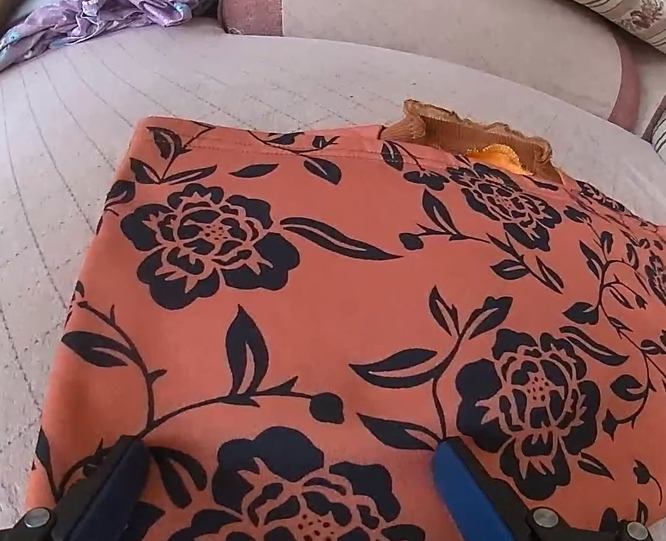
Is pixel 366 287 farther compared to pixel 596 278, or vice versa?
pixel 596 278

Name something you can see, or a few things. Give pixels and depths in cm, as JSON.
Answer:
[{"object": "orange garment", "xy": [352, 332], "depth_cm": 14.8}]

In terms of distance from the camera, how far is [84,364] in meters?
0.11

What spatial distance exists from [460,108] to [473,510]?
0.41m

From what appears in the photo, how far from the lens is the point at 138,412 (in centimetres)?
11.0

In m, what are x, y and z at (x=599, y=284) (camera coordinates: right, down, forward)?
(0.176, 0.000, 0.199)

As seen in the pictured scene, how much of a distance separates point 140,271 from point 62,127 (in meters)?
0.27

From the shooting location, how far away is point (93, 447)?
96mm

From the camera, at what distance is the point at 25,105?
12.66 inches

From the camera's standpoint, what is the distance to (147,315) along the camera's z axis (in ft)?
0.45

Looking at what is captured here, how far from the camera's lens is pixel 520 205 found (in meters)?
0.23

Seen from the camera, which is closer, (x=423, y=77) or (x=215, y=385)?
(x=215, y=385)

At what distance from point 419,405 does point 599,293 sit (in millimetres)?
156

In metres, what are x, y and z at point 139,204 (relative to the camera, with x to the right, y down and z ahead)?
(-0.103, -0.040, 0.181)

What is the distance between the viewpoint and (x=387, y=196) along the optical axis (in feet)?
0.69

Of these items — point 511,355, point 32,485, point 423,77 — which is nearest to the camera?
point 32,485

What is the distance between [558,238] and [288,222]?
0.18 metres

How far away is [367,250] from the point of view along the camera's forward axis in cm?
17.8
